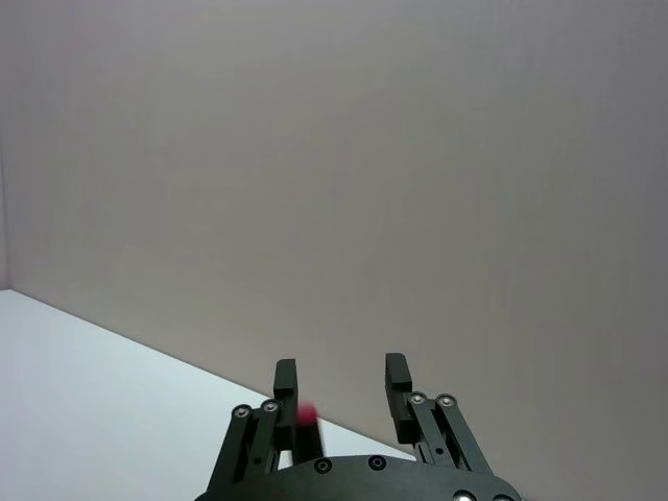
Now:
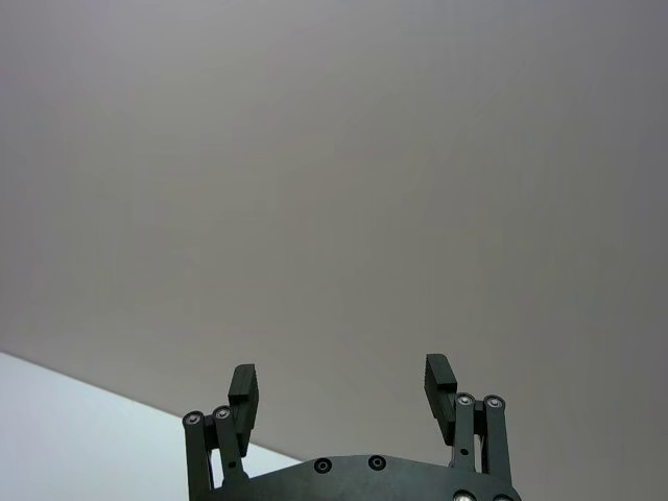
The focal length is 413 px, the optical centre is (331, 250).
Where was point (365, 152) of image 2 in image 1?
[402, 118]
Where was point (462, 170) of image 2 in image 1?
[502, 140]
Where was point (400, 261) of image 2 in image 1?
[429, 230]
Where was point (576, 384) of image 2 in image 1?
[602, 361]
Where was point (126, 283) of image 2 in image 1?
[149, 241]
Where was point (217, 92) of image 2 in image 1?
[251, 49]
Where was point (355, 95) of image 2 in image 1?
[395, 57]
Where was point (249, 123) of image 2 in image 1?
[283, 83]
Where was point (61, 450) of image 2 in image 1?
[84, 397]
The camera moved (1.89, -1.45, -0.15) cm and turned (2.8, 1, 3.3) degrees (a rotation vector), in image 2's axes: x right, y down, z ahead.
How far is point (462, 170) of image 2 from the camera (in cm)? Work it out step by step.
Same point in image 1: (502, 140)
Lens distortion: small
With the camera's turn undone = (502, 140) rotated by (-2.8, -1, -3.3) degrees = (486, 153)
Disparity in x = 486 - 462 = 24 px
Pixels from centre = 486 - 331 = 155 px
Depth = (focal length * move right - pixels from centre * move ahead) / disparity = (413 * 1.89 - 155 * (-0.15)) / 24 = (780.57 - (-23.25)) / 24 = 803.82 / 24 = 33.5 cm
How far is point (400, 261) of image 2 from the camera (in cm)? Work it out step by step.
Same point in image 1: (429, 230)
Lens distortion: small
With the camera's turn undone = (429, 230) rotated by (-2.8, -1, -3.3) degrees = (421, 245)
Disparity in x = 421 - 400 = 21 px
Pixels from centre = 421 - 331 = 90 px
Depth = (focal length * move right - pixels from centre * move ahead) / disparity = (413 * 1.89 - 90 * (-0.15)) / 21 = (780.57 - (-13.5)) / 21 = 794.07 / 21 = 37.8 cm
